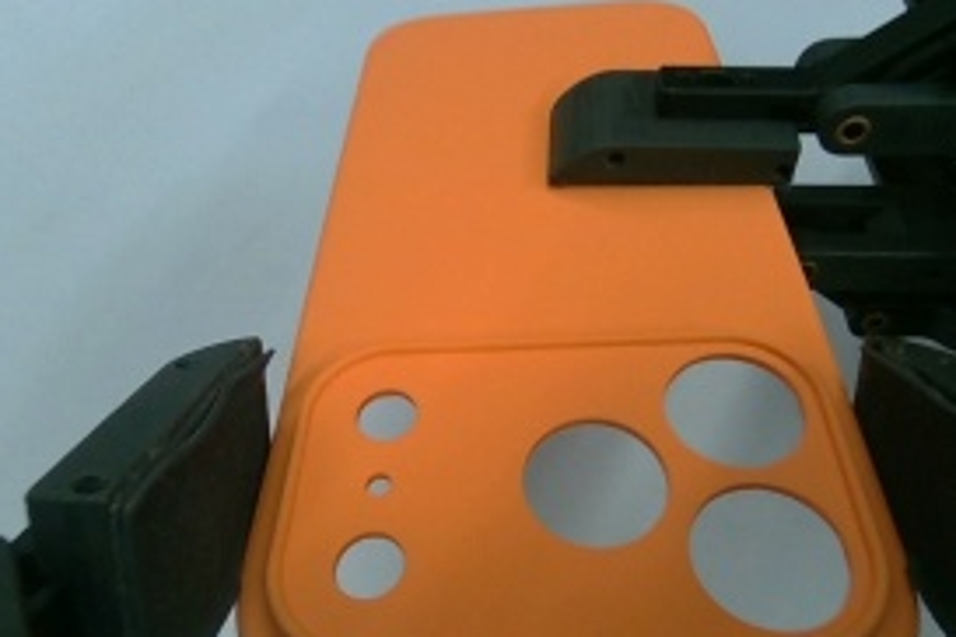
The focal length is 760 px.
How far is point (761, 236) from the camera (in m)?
0.100
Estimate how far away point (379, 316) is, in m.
0.093
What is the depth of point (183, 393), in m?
0.075
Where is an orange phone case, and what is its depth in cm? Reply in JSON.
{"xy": [520, 302], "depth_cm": 9.4}
